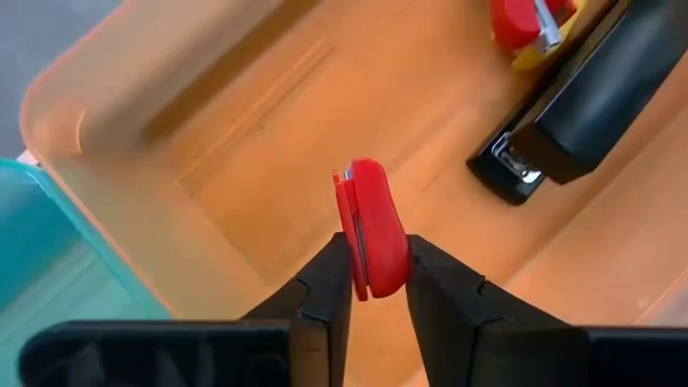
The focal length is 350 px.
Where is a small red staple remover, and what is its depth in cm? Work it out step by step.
Pixel: (370, 228)
Edge pixels: (359, 159), (388, 296)
Apparent span = sqrt((388 - 359)^2 + (296 - 159)^2) = 140 px
Actual span: about 3.9 cm
Distance from the camera = focal length * actual span / apparent span = 350 * 3.9 / 140 = 9.8 cm
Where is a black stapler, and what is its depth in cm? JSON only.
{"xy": [582, 108], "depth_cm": 12.1}
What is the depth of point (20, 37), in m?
0.182
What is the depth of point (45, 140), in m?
0.119
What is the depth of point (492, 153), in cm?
16.2
